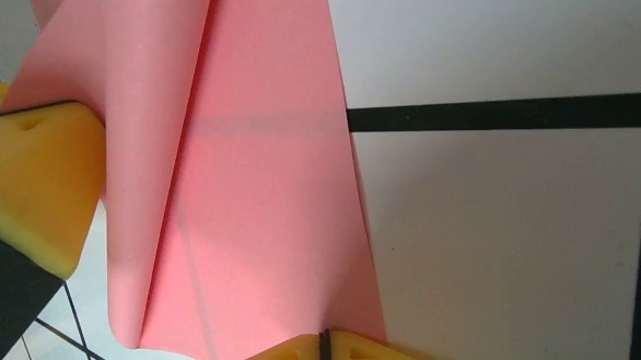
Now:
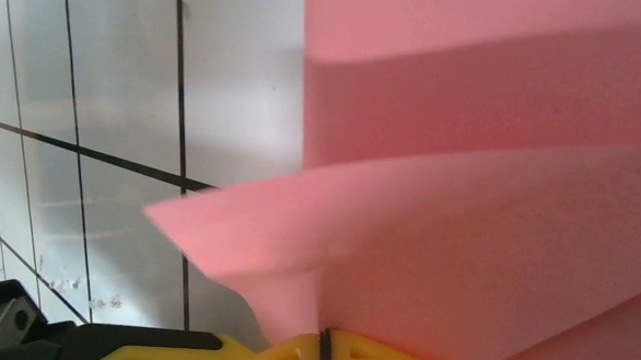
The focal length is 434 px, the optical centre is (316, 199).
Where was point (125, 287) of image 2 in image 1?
hidden
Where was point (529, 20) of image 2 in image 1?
out of view
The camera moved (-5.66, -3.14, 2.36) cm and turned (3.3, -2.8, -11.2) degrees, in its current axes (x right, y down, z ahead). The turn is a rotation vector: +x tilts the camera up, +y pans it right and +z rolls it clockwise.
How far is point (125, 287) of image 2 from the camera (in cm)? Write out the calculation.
Match in image 1: hidden, so can't triangulate
Depth ≈ 20.0 cm
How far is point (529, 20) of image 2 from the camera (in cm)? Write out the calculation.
Match in image 1: out of view, so can't triangulate
Depth ≈ 7.1 cm
